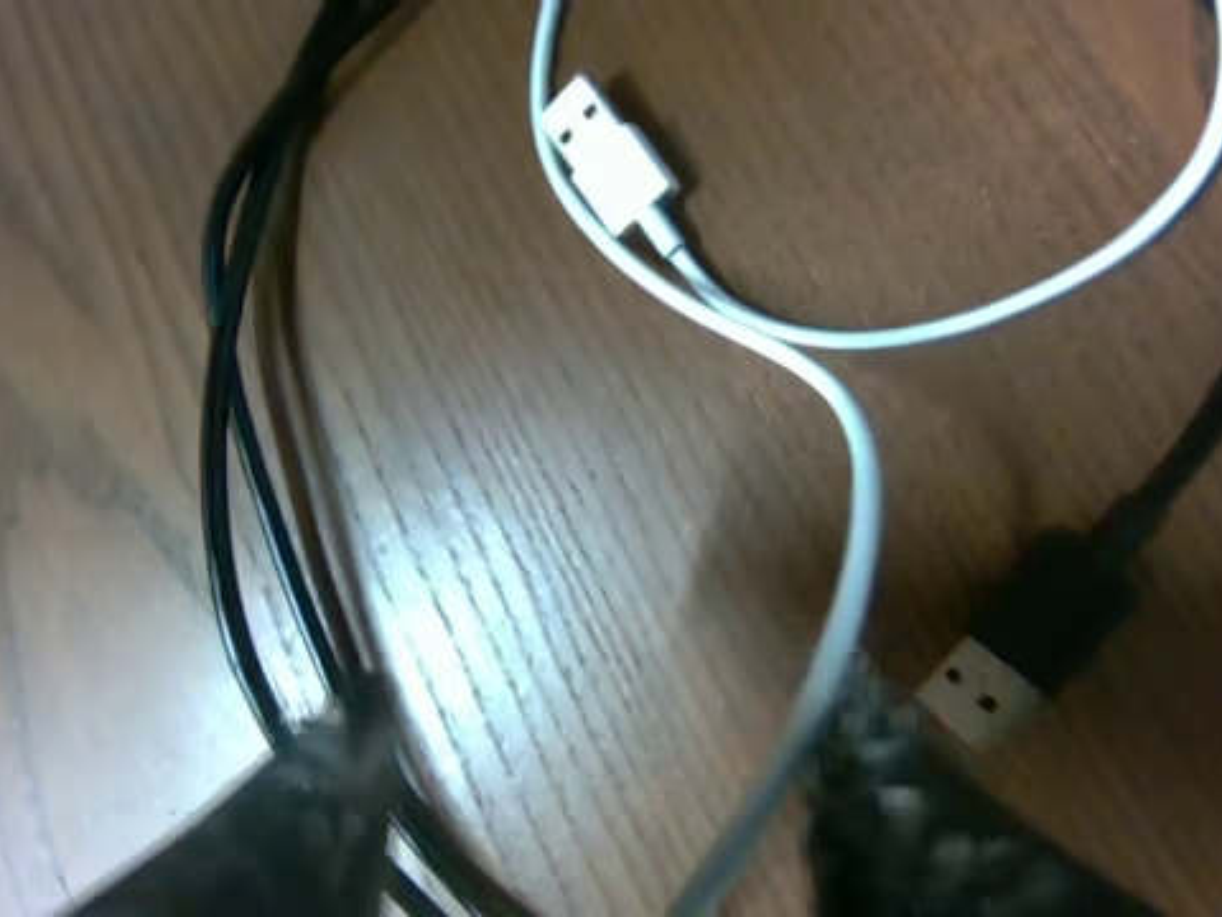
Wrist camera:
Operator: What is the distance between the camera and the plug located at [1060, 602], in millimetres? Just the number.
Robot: 127
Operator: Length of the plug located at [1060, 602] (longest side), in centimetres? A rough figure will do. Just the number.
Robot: 4
